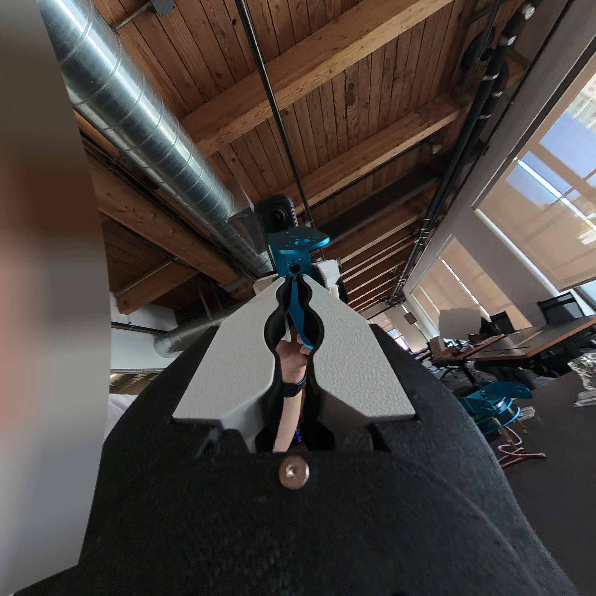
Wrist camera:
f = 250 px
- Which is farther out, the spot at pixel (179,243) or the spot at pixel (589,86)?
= spot at pixel (589,86)
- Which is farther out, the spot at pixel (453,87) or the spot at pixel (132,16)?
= spot at pixel (453,87)
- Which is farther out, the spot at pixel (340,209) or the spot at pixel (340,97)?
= spot at pixel (340,209)
